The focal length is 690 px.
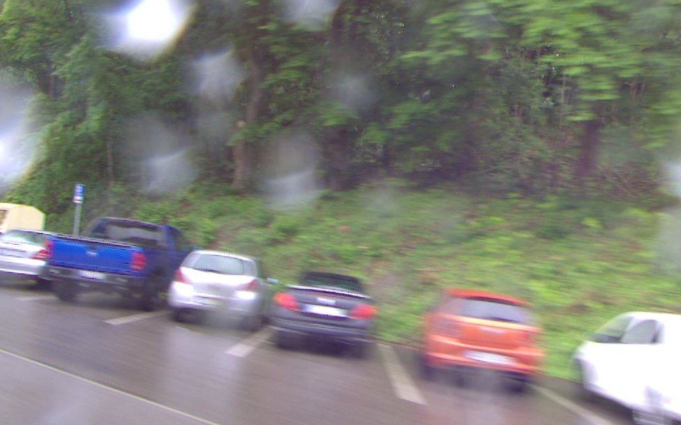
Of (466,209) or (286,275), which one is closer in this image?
(286,275)

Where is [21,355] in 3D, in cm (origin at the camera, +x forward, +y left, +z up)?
(884, 369, -166)

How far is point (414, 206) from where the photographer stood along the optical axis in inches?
930

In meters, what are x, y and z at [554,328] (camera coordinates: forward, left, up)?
(14.42, -4.66, -2.42)

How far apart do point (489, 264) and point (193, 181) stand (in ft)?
58.7

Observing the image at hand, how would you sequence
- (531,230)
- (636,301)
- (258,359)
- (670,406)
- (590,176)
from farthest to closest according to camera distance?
(590,176) → (531,230) → (636,301) → (258,359) → (670,406)

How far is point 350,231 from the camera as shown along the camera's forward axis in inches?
858

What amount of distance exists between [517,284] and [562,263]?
154 cm

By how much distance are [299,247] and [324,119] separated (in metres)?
6.92

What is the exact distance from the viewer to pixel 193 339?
12293 mm

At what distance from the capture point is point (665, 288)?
1523 centimetres

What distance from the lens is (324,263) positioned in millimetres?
20430

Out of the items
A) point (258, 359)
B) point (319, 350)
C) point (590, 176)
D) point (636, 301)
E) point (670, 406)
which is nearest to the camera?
point (670, 406)

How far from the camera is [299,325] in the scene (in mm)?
11787

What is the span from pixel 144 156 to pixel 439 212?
13.1 m

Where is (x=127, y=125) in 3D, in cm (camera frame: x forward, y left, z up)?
(3028, 833, 325)

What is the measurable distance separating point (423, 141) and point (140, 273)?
1349cm

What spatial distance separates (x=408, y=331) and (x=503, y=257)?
13.3ft

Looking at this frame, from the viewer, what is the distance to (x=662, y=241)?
1780 cm

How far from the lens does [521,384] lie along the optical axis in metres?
10.3

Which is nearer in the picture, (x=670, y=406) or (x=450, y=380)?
(x=670, y=406)

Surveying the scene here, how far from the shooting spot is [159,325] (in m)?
13.9

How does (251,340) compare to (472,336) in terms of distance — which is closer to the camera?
(472,336)
